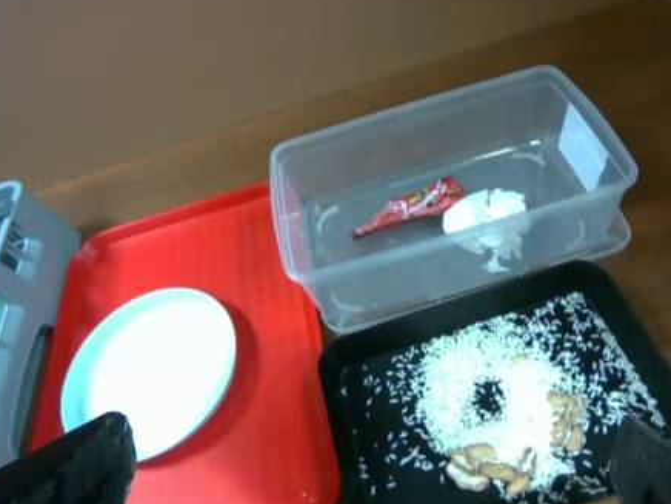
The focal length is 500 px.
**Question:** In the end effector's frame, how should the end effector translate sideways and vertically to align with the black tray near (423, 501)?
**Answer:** Right 1.6 inches and down 10.6 inches.

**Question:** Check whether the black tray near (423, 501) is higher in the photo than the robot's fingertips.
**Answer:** No.

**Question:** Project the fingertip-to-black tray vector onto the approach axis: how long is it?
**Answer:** 8.1 inches.

